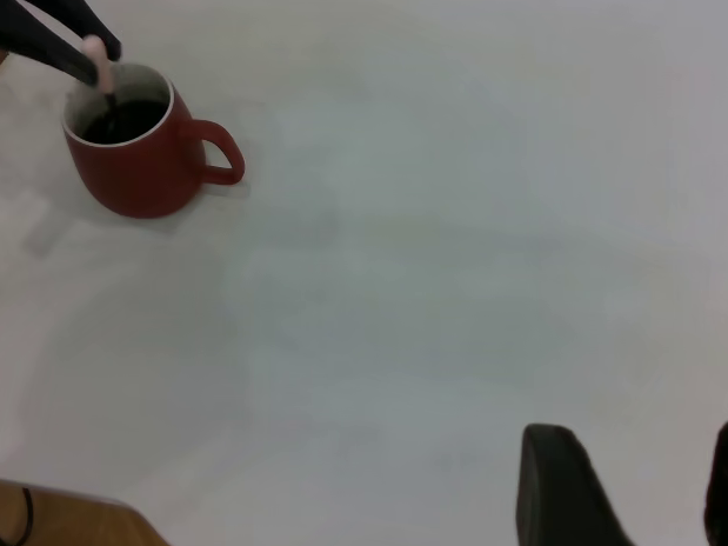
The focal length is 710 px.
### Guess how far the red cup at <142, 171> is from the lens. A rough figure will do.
53 cm.

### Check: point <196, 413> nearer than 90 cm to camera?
Yes.

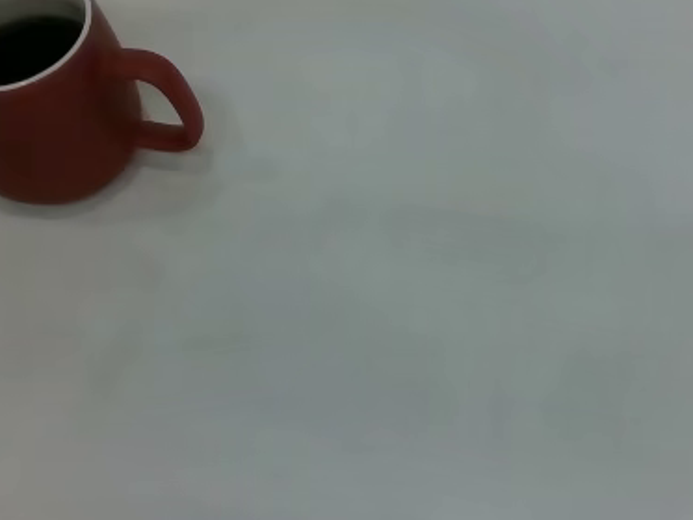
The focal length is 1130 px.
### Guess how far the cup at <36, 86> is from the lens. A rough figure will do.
51 cm.

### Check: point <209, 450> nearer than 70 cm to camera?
Yes.

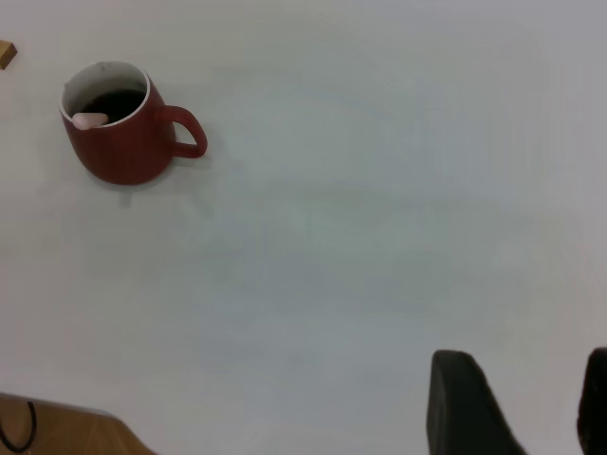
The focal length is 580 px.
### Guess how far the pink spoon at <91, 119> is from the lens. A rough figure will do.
52 cm.

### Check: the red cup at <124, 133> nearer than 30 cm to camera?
No.

